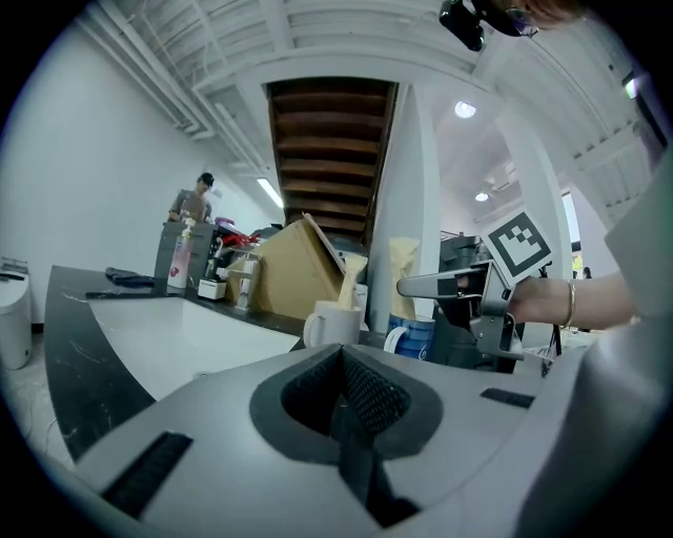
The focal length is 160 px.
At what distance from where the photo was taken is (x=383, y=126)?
127.1cm

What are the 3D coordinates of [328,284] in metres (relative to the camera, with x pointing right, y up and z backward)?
(-0.030, -0.052, -0.454)

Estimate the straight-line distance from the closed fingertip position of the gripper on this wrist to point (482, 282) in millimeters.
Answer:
168

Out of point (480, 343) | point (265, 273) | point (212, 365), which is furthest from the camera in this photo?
point (265, 273)

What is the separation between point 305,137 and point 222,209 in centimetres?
197.9

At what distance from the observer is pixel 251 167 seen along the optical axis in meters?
2.277

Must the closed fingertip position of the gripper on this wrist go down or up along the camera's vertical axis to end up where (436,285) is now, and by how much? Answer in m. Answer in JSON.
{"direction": "up", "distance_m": 0.029}

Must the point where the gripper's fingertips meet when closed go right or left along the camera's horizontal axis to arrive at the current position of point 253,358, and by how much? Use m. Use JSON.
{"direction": "left", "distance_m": 0.217}

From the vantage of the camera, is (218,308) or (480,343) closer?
(480,343)

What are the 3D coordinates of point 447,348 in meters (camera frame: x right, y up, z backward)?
(0.552, -0.419, -0.664)

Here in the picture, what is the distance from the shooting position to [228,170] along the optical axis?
7.479ft

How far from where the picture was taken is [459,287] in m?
0.165

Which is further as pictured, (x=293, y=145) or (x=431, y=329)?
(x=293, y=145)

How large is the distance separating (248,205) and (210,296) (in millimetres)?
3470

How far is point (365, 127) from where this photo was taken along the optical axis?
132.5 centimetres

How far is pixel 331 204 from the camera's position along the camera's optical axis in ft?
7.232

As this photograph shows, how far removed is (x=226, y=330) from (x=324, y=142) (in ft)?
6.393

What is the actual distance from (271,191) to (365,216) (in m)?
2.077

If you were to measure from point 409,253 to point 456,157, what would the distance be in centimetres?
244.5

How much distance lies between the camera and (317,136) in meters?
1.516

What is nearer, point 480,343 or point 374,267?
point 480,343

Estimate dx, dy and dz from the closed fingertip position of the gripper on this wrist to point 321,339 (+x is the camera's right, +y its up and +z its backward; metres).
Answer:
(-0.035, -0.058, -0.116)

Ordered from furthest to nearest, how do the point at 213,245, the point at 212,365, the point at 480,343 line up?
the point at 213,245 → the point at 212,365 → the point at 480,343

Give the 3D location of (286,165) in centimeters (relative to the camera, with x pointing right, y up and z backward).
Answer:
(-66.0, 127.5, -175.5)

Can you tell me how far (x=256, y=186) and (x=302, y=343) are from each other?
13.000ft

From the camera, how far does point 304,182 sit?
1.972m

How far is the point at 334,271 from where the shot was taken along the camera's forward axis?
0.498 meters
